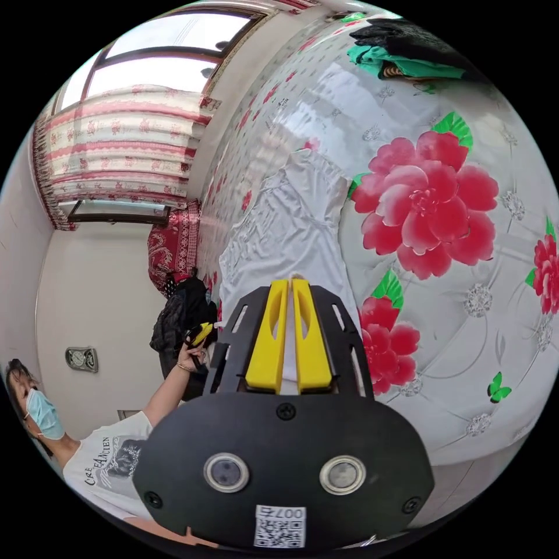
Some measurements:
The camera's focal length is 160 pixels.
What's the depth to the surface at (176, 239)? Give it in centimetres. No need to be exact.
Close to 166 centimetres.
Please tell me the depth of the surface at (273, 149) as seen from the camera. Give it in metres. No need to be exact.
Its depth is about 0.43 metres.
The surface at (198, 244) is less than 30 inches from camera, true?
no
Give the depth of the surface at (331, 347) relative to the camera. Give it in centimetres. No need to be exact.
I'd say 7 centimetres.
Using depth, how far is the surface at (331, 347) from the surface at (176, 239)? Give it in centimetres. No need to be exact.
~209 centimetres
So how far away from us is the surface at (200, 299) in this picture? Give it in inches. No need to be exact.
Its depth is about 37 inches.
